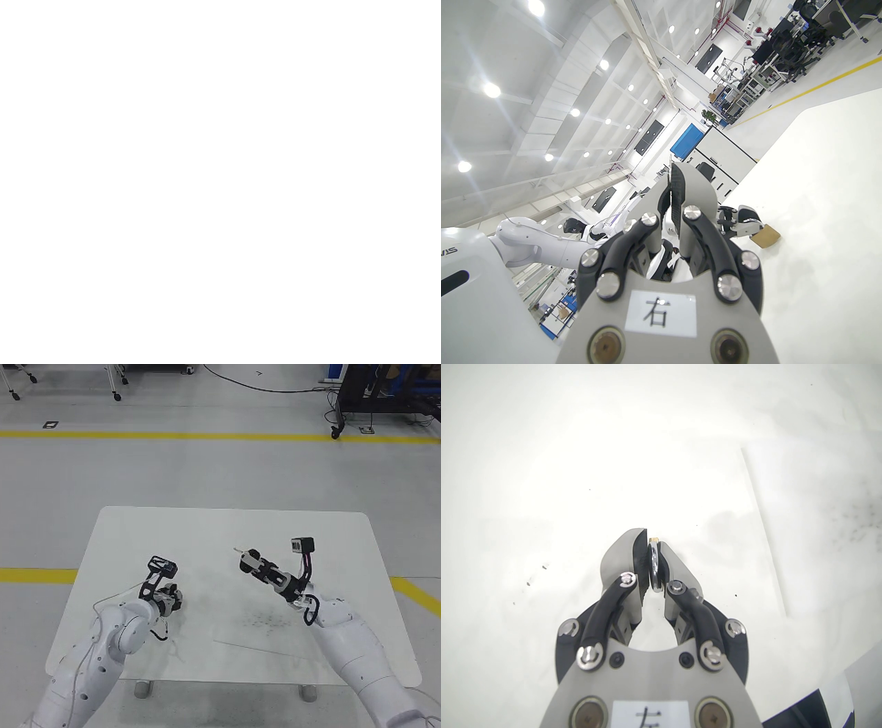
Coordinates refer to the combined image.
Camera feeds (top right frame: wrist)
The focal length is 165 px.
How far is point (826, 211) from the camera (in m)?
0.26
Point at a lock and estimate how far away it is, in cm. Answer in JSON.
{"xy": [765, 236], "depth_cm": 31.5}
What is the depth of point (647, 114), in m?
6.96
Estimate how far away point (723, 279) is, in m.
0.07
